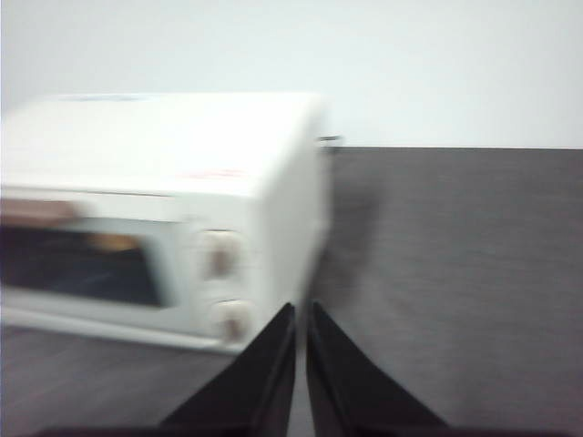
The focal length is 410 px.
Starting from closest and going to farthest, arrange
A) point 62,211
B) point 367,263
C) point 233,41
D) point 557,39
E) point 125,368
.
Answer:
1. point 62,211
2. point 125,368
3. point 367,263
4. point 557,39
5. point 233,41

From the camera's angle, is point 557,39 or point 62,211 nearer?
point 62,211

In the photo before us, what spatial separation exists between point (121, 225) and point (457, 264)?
376mm

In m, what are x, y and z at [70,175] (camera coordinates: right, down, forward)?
(-0.183, -0.034, 0.331)

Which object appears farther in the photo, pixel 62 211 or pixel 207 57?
pixel 207 57

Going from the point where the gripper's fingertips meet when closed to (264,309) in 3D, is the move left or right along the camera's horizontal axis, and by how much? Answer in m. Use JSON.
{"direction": "left", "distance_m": 0.030}

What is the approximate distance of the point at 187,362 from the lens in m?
0.42

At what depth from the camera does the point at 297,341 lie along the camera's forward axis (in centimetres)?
43.3

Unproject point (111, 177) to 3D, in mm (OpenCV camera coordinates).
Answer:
(-146, -32, 322)

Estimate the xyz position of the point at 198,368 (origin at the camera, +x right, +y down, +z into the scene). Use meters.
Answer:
(-0.100, 0.151, 0.411)

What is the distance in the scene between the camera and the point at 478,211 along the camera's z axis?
0.58 metres

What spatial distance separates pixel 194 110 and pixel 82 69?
1.680 feet

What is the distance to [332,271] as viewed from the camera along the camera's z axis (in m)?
0.51

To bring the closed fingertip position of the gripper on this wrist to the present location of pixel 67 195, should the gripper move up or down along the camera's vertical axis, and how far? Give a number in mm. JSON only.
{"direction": "up", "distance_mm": 47}

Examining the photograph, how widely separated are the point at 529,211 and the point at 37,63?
91.2 centimetres

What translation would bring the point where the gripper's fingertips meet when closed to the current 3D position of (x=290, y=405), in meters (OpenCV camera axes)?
(-0.003, 0.020, -0.015)

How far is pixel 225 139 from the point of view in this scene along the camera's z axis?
0.36 m

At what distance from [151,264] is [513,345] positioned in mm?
347

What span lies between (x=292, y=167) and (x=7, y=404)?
0.35m

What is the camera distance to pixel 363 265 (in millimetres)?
511

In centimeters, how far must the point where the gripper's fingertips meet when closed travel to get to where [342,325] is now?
32.9

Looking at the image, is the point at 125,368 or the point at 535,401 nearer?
the point at 535,401

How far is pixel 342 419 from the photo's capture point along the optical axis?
0.07m

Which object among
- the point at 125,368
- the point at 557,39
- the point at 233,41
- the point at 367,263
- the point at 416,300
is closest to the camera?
the point at 125,368

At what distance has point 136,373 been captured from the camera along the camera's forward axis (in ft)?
1.35

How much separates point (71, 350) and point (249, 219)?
0.29 m

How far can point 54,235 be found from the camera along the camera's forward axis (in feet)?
1.38
